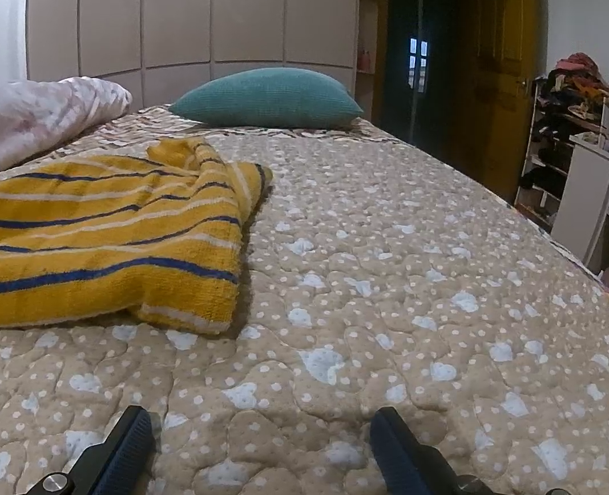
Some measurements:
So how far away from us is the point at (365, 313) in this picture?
163 mm
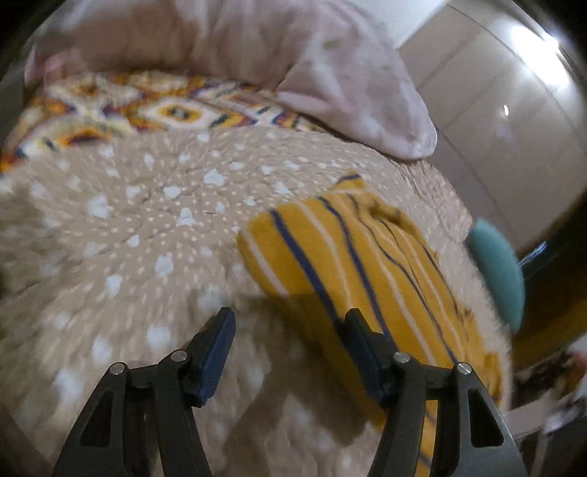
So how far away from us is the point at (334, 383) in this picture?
131 mm
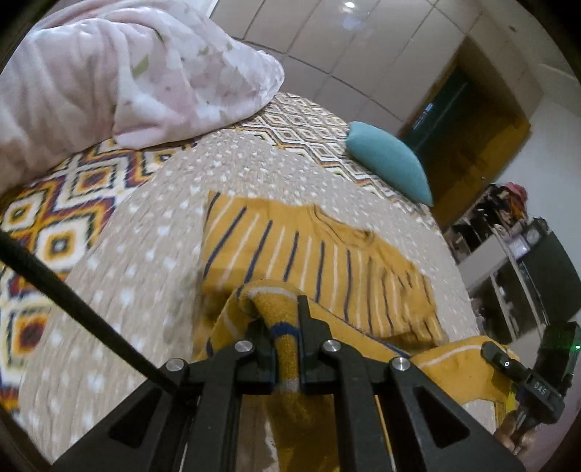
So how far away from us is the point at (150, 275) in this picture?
205 mm
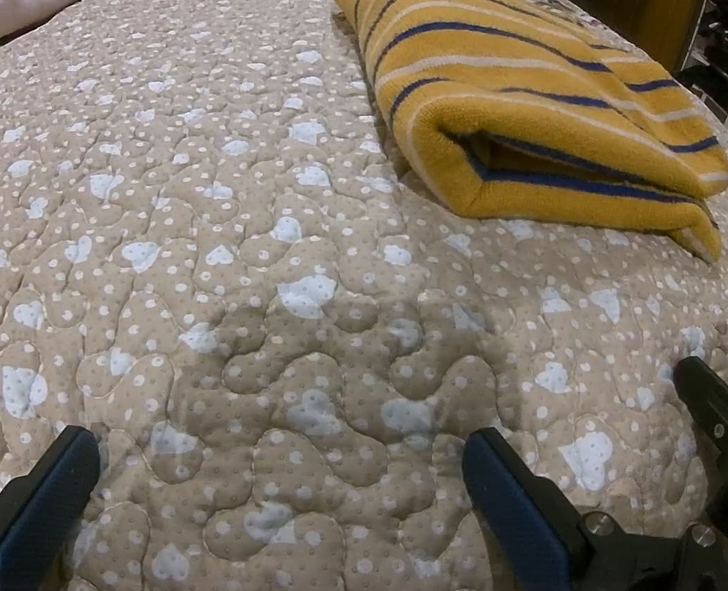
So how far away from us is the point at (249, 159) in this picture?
172 mm
